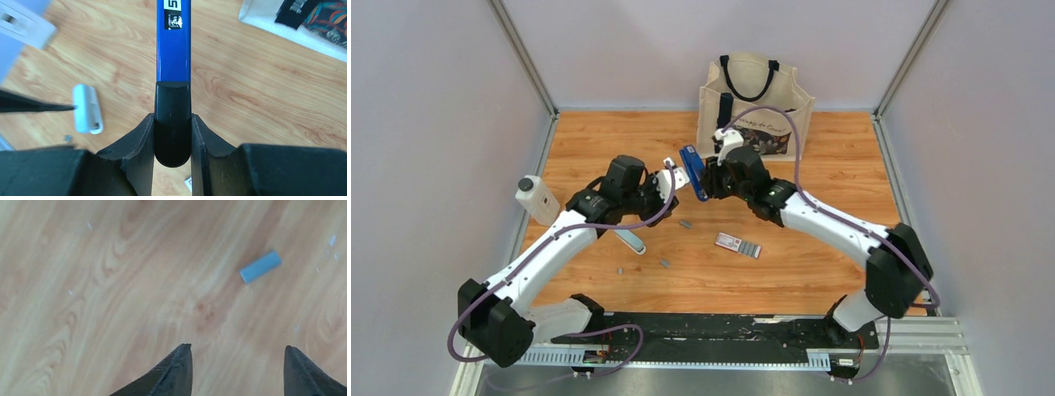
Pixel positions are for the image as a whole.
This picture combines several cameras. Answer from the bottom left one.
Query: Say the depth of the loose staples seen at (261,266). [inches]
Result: about 11.8 in
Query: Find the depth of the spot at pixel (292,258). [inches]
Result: about 11.6 in
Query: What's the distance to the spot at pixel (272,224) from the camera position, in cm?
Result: about 29.9 cm
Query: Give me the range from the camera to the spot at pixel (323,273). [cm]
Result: about 28.5 cm
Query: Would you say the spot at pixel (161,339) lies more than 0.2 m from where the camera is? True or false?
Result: true
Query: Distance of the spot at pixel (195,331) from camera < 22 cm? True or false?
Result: false
